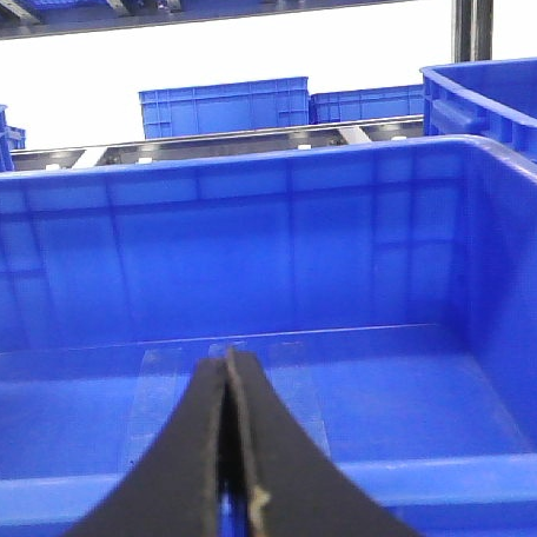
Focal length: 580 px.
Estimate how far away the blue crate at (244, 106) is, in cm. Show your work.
Actual size ≈ 41.8 cm
Edge pixels: (143, 115), (307, 100)
Size in the image = sqrt((307 - 143)^2 + (115 - 100)^2) = 165 px
Depth = focal length * actual size / size in the image = 580 * 41.8 / 165 = 146.9 cm
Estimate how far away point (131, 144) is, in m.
1.121
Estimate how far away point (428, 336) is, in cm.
47.7
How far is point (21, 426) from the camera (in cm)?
42.3
